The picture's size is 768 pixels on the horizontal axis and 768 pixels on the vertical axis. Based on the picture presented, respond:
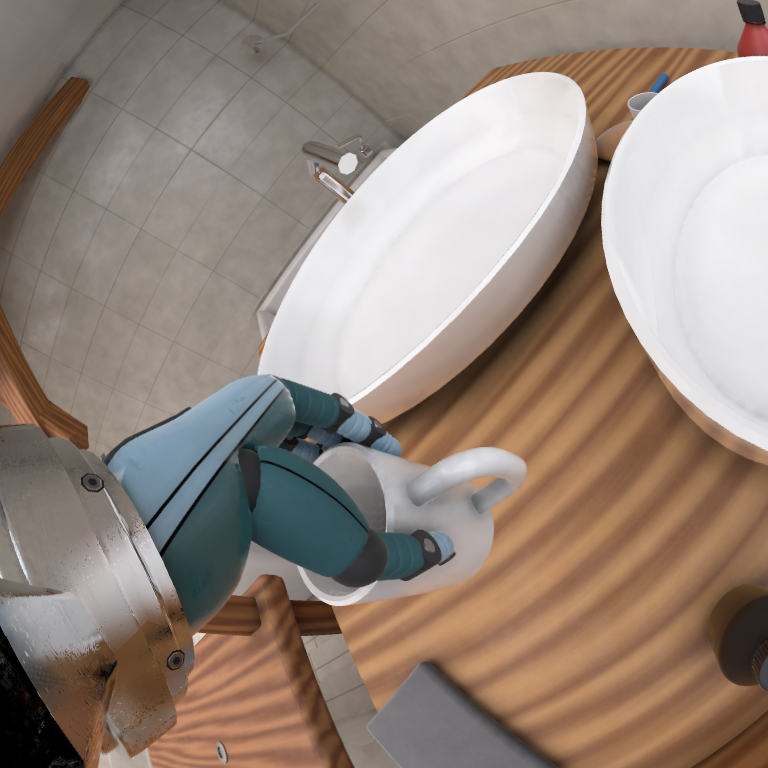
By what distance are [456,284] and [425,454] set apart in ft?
0.795

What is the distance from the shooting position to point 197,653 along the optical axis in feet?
1.735

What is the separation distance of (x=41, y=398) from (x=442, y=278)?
197.1 centimetres

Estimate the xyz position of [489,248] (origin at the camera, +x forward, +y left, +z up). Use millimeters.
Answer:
(461, -151, 194)

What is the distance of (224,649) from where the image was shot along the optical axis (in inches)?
18.31

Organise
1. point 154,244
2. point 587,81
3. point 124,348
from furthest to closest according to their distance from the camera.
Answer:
point 124,348, point 154,244, point 587,81

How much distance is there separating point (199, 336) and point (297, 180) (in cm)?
129.1

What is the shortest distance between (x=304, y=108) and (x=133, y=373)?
87.93 inches

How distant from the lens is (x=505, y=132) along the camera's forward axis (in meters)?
0.505

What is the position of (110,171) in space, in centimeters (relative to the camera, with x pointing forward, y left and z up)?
(142.6, 171.0, 132.9)

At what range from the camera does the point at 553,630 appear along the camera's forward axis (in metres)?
0.231

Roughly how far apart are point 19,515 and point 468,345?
0.335 meters

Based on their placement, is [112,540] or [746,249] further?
[746,249]

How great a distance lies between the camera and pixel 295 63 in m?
1.526

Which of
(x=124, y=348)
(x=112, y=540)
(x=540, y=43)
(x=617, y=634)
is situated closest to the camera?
(x=112, y=540)

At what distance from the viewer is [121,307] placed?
75.26 inches

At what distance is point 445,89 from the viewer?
1.240 m

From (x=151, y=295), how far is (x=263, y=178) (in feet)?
3.571

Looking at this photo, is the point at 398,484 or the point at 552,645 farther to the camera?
the point at 552,645

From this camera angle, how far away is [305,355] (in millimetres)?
636

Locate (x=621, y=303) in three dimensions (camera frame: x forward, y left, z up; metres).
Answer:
(0.186, -0.153, 0.052)

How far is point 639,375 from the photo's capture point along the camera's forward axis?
0.271 m

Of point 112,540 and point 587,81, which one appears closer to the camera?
point 112,540
